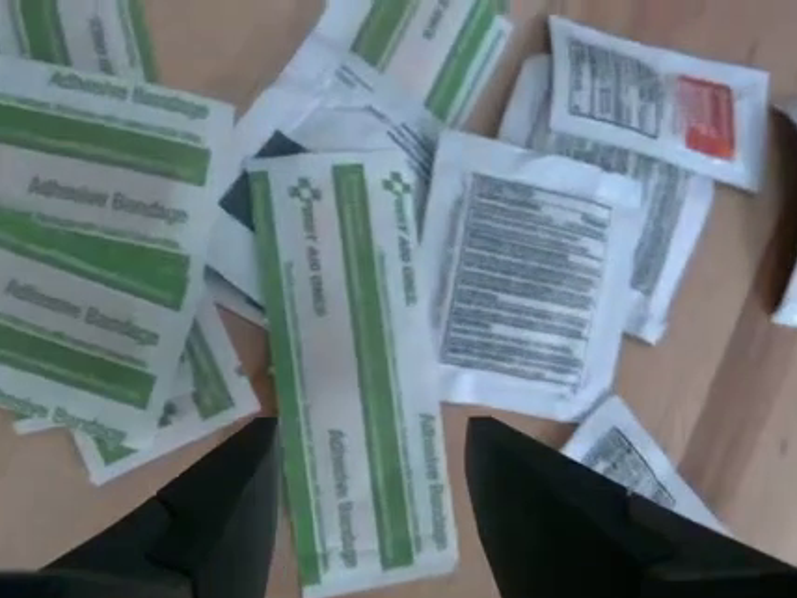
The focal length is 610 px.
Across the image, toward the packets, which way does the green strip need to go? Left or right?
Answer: Left
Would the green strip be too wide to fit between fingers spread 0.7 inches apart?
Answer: Yes
